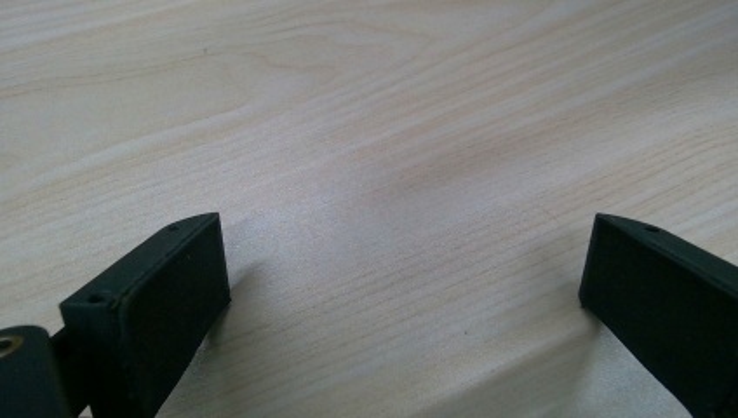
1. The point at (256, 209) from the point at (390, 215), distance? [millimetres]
That's roughly 39 mm.
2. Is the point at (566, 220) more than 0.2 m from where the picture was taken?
no
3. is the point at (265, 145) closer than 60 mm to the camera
no
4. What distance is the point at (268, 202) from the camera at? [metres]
Roughly 0.111 m.
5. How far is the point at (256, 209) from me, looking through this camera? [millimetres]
Somewhere near 110 mm.
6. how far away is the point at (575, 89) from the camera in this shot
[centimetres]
12.9 cm, roughly.
